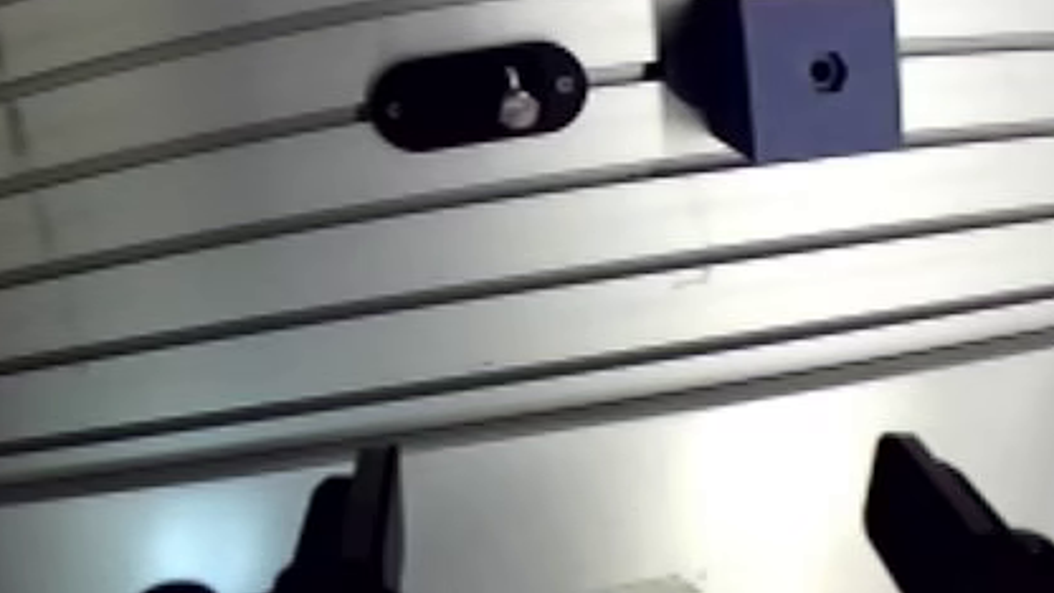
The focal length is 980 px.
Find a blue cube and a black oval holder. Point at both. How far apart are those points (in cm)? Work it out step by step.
Blue cube: pixel (771, 105), depth ~ 39.9 cm
Black oval holder: pixel (424, 102), depth ~ 45.0 cm
Gap across the image ~ 15.3 cm
Depth gap = 45.0 - 39.9 = 5.1 cm
Total distance = sqrt(gap across the image**2 + depth gap**2) = sqrt(15.3**2 + 5.1**2) = 16.1 cm
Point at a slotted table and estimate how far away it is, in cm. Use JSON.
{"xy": [411, 297], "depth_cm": 50.8}
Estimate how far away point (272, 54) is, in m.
0.453
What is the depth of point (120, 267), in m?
0.491
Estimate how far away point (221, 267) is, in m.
0.493
